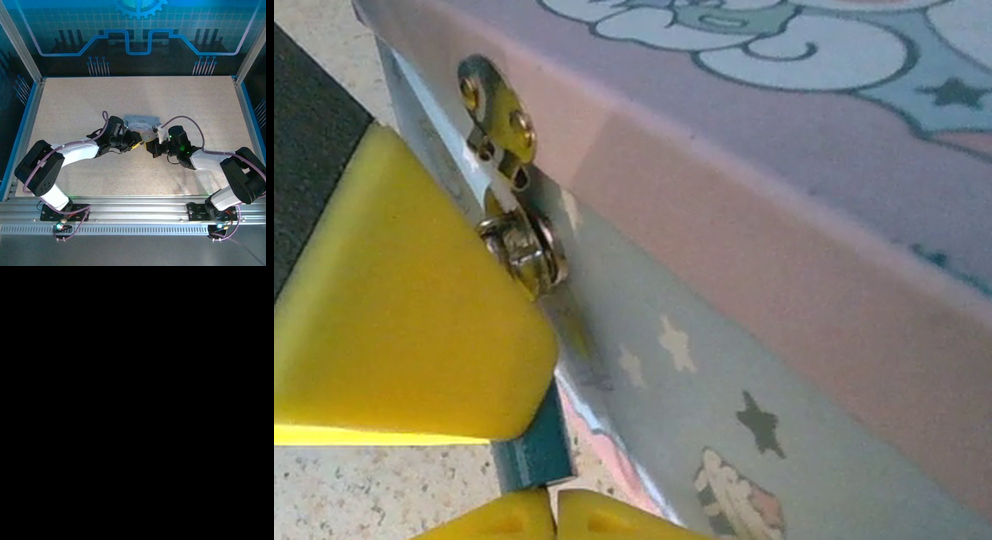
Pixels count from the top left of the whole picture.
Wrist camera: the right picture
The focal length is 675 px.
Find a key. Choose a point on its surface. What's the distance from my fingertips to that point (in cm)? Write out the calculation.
Where the fingertips would meet: at (556, 523), depth ≈ 9.3 cm
Key: at (539, 452), depth ≈ 9.0 cm
Forward = object depth - fingertip depth = 9.0 - 9.3 = -0.3 cm
Right of the fingertips ≈ -0.2 cm
Down from the fingertips ≈ -1.1 cm
Distance = sqrt(forward^2 + right^2 + down^2) = sqrt((-0.3)^2 + (-0.2)^2 + (-1.1)^2) = 1.2 cm
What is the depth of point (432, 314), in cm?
7.4
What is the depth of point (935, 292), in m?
0.038
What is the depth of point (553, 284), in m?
0.091
